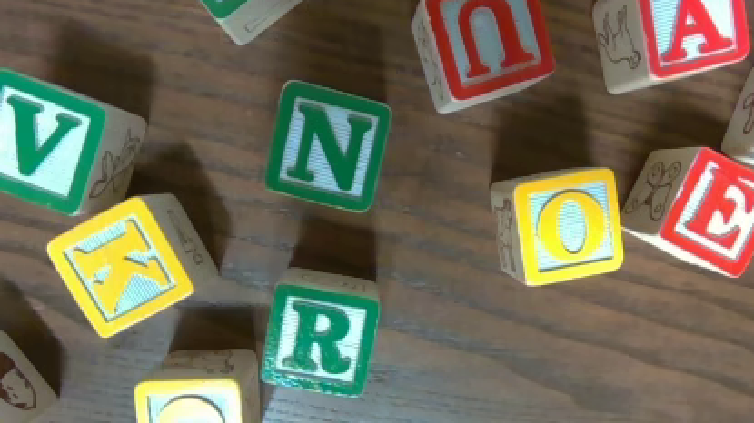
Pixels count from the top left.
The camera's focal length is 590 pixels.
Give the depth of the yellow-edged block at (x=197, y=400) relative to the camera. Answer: 16.8 centimeters
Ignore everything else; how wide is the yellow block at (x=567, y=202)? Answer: 2.9 centimeters
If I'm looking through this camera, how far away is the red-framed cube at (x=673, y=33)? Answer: 16.1 centimeters
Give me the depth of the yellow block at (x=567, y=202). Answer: 16.7 centimeters
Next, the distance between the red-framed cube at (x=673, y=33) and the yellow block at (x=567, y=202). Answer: 5.4 centimeters
